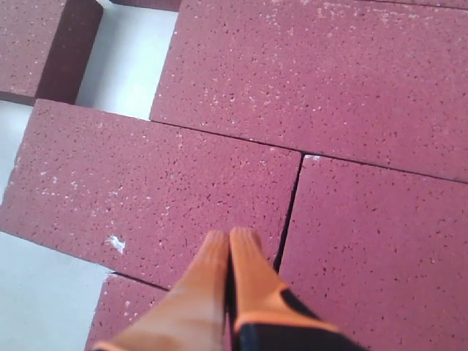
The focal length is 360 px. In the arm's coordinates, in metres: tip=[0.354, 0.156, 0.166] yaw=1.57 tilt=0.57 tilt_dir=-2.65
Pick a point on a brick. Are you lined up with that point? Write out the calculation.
Brick: pixel (374, 259)
Where the gripper would land: (284, 232)
Gap right in the picture ≈ 0.058 m
Gap up in the picture ≈ -0.015 m
Picture right, in the arm's axes = (cos(yaw), sin(yaw)) = (cos(1.57), sin(1.57)) = (0.001, 1.000)
Picture up, in the arm's axes = (-sin(yaw), cos(yaw)) = (-1.000, 0.001)
Move = gap right × picture right + gap up × picture up = 0.058 × (0.001, 1.000) + (-0.015) × (-1.000, 0.001) = (0.015, 0.058) m
New position = tip + move = (0.354, 0.156) + (0.015, 0.058) = (0.369, 0.214) m
Length of the move = √(0.015² + 0.058²) = 0.060 m
Lined up (within 0.02 m)? 0.060 ≥ 0.02, so no
